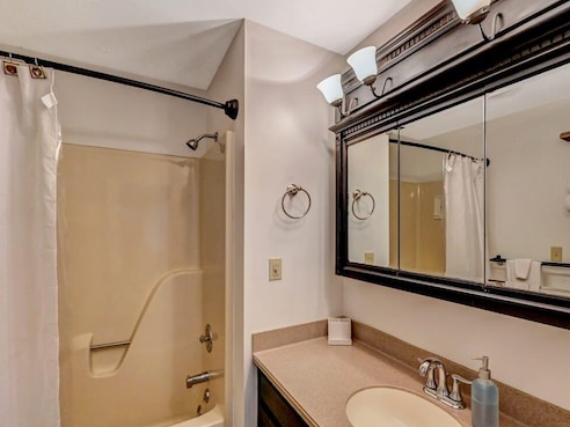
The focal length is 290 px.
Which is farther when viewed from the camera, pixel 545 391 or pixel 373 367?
pixel 373 367

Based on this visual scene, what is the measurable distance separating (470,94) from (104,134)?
201cm

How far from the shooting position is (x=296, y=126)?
1503 millimetres

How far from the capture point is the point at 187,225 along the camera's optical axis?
6.98 feet

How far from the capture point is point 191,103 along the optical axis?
2.18 metres

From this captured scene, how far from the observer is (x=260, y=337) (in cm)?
137

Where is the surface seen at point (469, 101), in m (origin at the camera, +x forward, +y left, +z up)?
(0.91, -0.62, 0.37)

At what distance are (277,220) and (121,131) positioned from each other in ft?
4.16

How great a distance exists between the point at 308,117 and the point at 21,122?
1.19 meters

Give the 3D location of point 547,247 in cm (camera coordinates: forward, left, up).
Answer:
(72, -73, -9)

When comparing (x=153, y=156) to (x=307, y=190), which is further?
(x=153, y=156)

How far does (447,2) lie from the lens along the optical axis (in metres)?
0.94

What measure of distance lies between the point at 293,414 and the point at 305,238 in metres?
0.77

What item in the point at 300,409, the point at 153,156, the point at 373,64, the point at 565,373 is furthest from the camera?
the point at 153,156

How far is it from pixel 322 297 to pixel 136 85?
4.44 ft

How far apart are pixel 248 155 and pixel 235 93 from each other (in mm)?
373

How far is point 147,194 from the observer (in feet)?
6.72

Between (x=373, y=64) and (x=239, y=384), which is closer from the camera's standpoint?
(x=373, y=64)

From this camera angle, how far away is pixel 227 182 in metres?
1.52

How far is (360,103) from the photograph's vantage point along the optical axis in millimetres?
1321

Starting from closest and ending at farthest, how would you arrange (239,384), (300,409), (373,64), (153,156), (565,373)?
1. (565,373)
2. (300,409)
3. (373,64)
4. (239,384)
5. (153,156)

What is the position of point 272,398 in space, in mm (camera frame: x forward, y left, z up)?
(1182, 42, -775)

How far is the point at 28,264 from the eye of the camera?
1.24 metres
